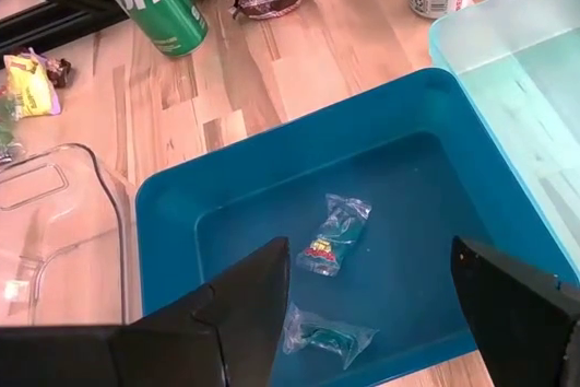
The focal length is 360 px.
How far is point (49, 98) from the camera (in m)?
0.416
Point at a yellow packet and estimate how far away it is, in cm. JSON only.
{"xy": [31, 86], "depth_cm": 41.4}
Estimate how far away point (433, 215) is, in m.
0.284
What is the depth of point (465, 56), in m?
0.321
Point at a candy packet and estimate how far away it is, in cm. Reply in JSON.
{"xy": [321, 256], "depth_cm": 28.7}
